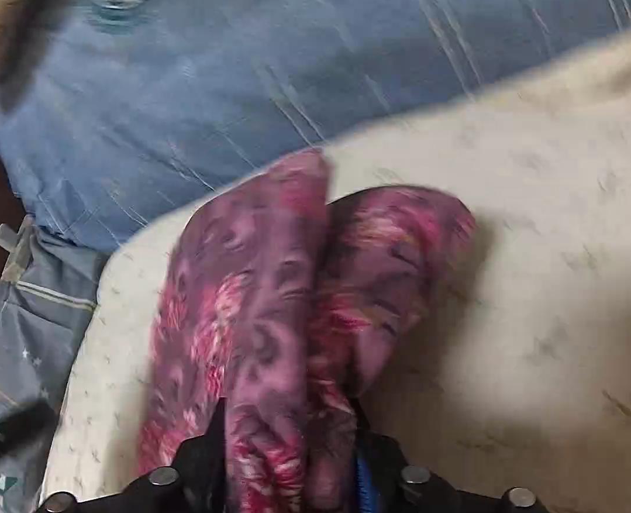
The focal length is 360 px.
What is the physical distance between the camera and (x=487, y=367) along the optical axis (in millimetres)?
180

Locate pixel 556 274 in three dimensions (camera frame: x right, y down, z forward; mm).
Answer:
(148, 5, 187)

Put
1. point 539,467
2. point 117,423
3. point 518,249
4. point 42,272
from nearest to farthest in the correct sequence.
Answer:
point 539,467, point 518,249, point 117,423, point 42,272

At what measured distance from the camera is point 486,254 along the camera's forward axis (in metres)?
0.219

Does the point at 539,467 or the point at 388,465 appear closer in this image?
the point at 388,465

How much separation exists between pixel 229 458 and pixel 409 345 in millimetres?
157

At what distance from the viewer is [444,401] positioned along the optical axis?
0.595ft

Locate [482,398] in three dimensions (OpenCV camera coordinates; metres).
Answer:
(0.092, 0.072, 0.171)

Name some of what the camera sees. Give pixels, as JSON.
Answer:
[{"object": "white charger cable", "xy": [3, 239]}, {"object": "blue patterned cloth", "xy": [28, 325]}]

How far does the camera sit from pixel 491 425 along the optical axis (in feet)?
0.520

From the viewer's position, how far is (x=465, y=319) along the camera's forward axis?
0.202 meters

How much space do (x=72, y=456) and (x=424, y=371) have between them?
0.431 metres

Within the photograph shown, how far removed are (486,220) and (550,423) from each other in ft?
0.453

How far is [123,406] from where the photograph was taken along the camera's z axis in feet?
1.094

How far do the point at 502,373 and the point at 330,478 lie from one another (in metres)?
0.135

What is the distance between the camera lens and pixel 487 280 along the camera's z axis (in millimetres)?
210

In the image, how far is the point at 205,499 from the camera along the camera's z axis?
6.4 centimetres

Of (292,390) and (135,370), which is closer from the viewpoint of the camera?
(292,390)
